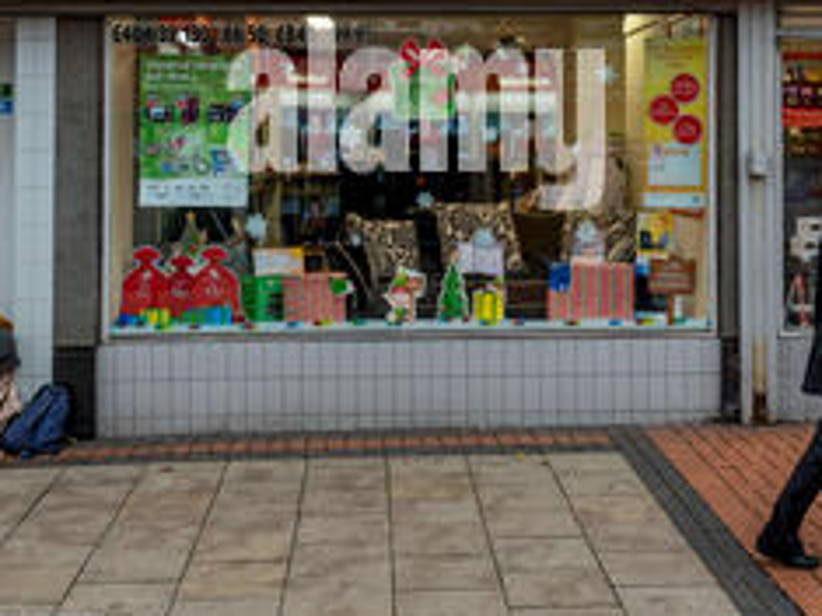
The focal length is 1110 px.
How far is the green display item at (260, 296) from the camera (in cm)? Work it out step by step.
Edges: (262, 276), (262, 323)
True size ≈ 33.5 cm
Apparent size = 323 − 276 = 47 px
Depth = focal length × true size ÷ apparent size = 1110 × 33.5 ÷ 47 = 791.2 cm
